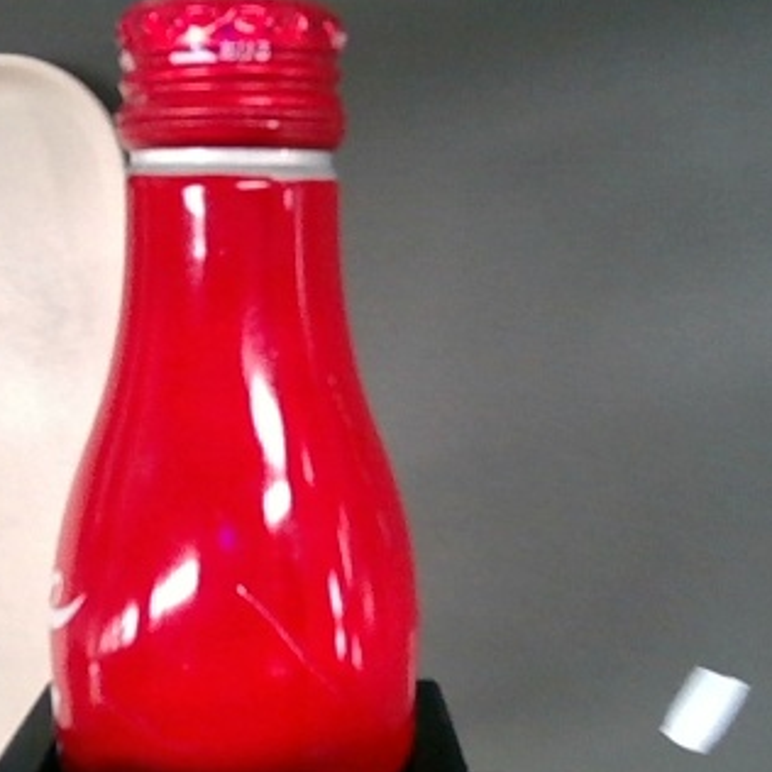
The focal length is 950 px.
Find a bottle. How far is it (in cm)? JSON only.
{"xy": [233, 599], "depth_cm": 11.0}
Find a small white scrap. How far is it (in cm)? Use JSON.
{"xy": [709, 697], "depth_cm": 32.8}
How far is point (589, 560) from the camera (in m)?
0.317
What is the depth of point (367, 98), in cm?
28.7
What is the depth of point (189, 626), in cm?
11.0
